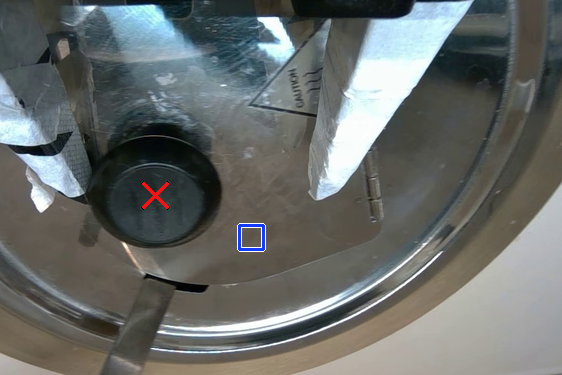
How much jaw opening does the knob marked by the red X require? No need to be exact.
4 cm

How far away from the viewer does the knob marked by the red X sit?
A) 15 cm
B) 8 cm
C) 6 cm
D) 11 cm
D

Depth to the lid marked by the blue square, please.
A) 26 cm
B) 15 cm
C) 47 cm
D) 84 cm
B

